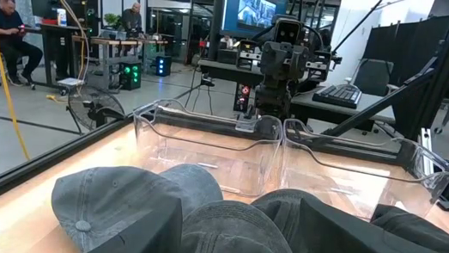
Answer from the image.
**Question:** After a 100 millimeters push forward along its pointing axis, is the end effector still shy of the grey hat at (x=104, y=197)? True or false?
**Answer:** True.

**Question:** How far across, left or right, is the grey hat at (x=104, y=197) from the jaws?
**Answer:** Left 5.4 inches.

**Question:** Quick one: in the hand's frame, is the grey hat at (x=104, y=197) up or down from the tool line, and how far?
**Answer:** Down 3.9 inches.

